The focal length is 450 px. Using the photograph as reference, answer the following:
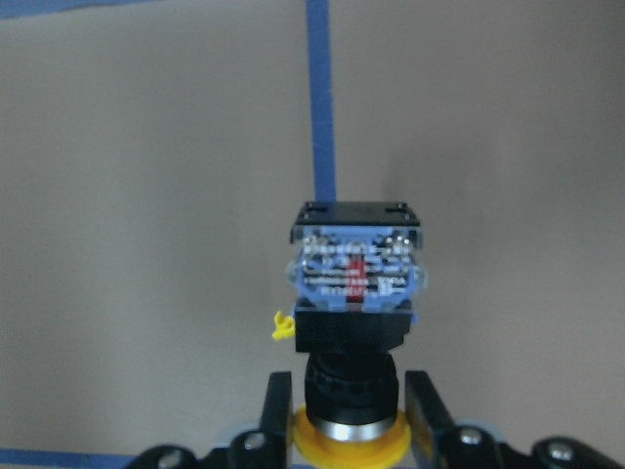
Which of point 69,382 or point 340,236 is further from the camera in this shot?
point 69,382

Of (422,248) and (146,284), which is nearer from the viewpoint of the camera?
(422,248)

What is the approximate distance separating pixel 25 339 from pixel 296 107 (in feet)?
0.62

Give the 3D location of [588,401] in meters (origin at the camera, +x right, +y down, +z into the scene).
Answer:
(0.125, 0.075, 0.206)

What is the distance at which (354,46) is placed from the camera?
0.643ft

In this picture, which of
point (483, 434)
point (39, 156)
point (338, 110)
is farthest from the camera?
point (39, 156)

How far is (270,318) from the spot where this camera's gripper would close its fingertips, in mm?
71

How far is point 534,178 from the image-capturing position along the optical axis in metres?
0.19

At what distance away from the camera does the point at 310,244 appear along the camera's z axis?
0.12 meters

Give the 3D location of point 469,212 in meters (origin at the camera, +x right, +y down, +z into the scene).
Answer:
(0.069, -0.010, 0.200)

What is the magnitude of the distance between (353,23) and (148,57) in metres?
0.10

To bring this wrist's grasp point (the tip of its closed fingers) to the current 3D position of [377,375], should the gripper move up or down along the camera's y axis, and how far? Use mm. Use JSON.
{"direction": "up", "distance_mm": 19}

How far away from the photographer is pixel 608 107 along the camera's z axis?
0.18 metres

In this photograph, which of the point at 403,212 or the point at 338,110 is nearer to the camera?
the point at 403,212

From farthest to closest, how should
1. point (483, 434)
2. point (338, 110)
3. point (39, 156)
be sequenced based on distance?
point (39, 156) > point (338, 110) > point (483, 434)

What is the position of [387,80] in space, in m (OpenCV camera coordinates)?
(0.032, -0.067, 0.196)

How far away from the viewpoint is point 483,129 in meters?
0.19

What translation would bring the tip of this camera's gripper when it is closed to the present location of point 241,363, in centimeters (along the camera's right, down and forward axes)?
(-4.8, 0.6, 6.7)

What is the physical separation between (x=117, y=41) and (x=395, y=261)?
0.577 ft

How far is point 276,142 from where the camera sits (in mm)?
207

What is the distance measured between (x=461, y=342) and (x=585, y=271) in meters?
0.06

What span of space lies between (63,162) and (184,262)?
7.8 cm

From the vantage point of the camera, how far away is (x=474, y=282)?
20.5 centimetres

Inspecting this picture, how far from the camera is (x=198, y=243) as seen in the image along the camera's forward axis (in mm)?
221

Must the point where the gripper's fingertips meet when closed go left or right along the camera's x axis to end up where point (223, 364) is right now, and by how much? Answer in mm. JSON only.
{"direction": "left", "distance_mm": 58}

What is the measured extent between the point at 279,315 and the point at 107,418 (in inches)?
6.04

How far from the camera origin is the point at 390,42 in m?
0.19
